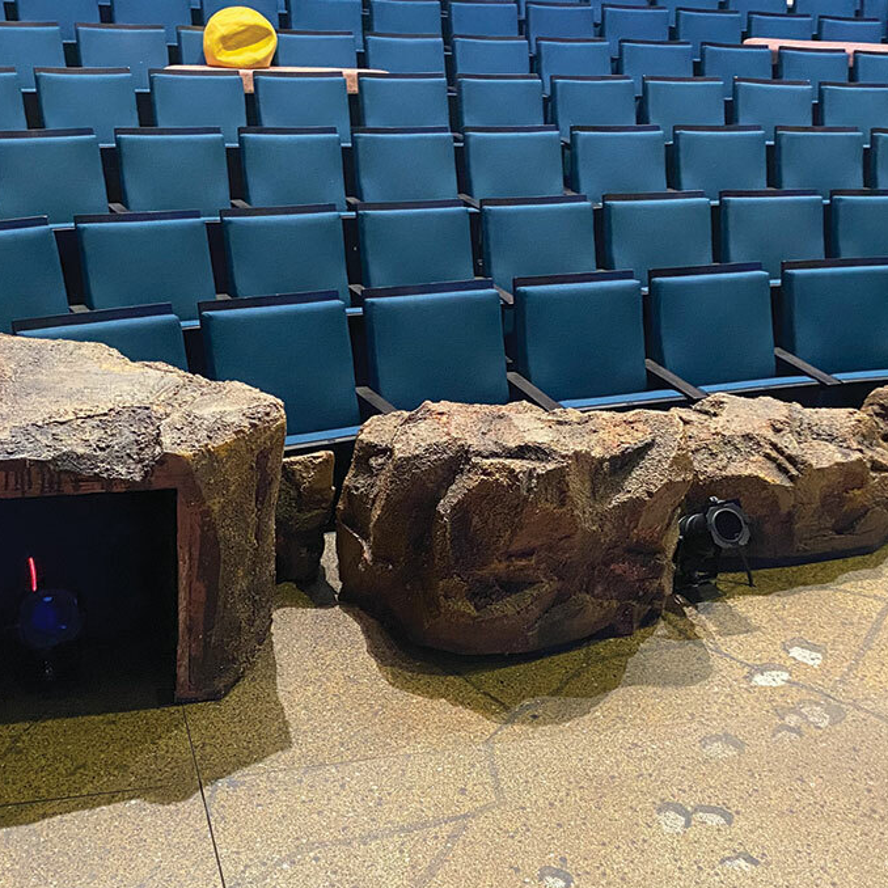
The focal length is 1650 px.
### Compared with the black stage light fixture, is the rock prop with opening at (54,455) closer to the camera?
Yes.

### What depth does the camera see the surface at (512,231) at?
5.47 metres.

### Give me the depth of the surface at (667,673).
4.14 metres.

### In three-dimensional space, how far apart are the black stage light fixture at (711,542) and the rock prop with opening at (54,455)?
1.83 metres.

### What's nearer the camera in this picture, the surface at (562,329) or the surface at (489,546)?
The surface at (489,546).

